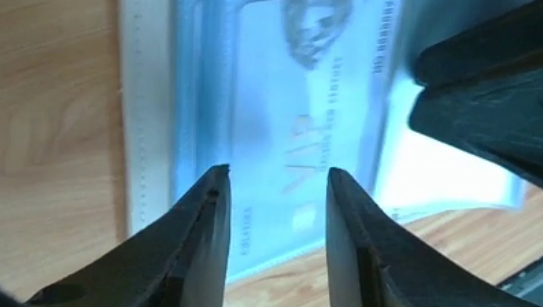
Taking depth into account, what's the distance between pixel (405, 103) and pixel (187, 295) (m)?

~0.133 metres

Taking depth into account, what's the distance between pixel (125, 148) and pixel (14, 217) (m)?

~0.032 metres

Taking depth into account, what's the distance between pixel (236, 304) and pixel (114, 228) (m)?

~0.065 metres

Looking at this photo, what's the depth of pixel (187, 295) (m)?

~0.077 metres

How far back from the lens is pixel (125, 148) (m)?

~0.159 metres

camera to pixel (236, 304) distance pls
(in m)

~0.216 metres

pixel (14, 217) further from lens than pixel (405, 103)

No

